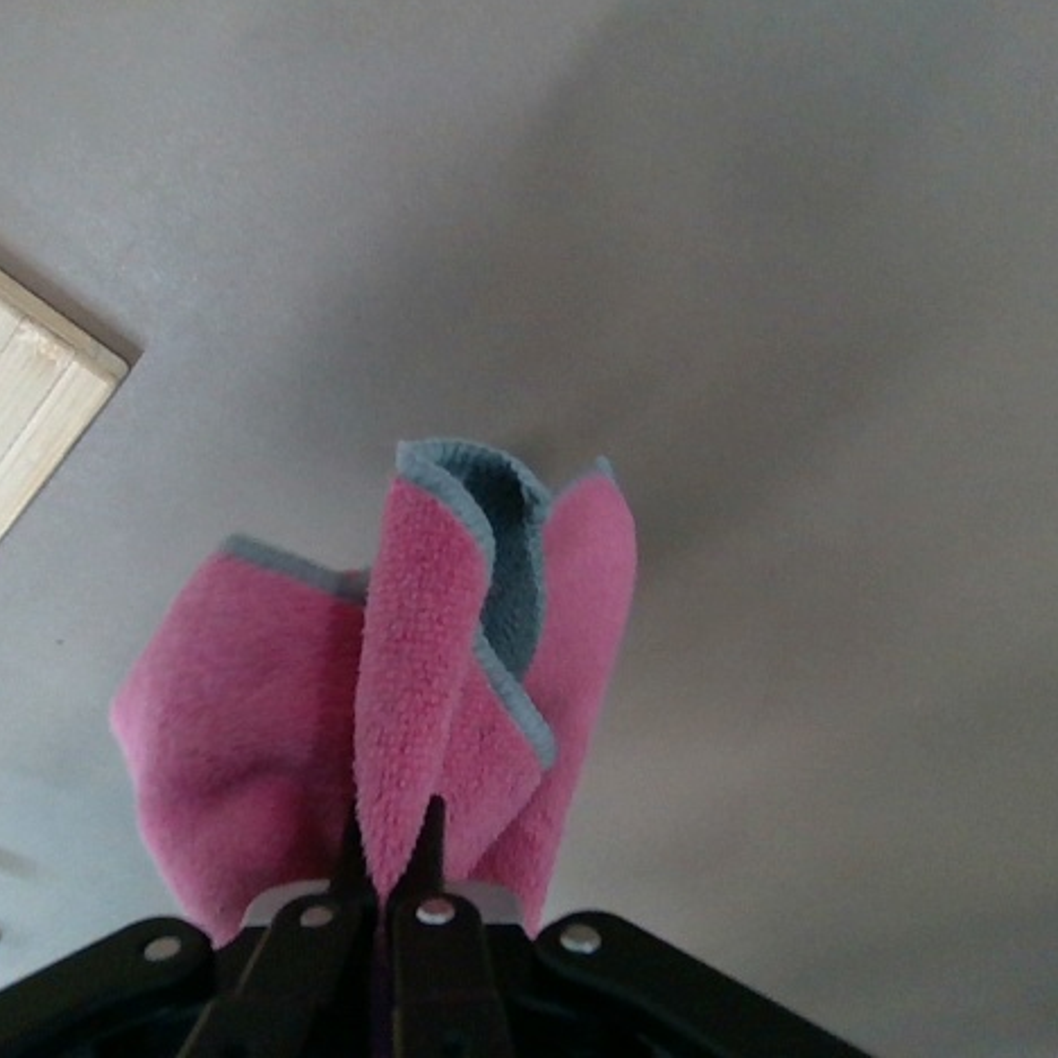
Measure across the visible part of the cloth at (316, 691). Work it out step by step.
Physical span ≈ 10.6 cm
Edge pixels: (115, 700), (607, 679)
Span in the image = √((607 - 115)² + (700 - 679)²) = 492 px
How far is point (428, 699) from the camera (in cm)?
14.1
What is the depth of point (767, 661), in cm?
44.1
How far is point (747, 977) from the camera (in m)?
0.66
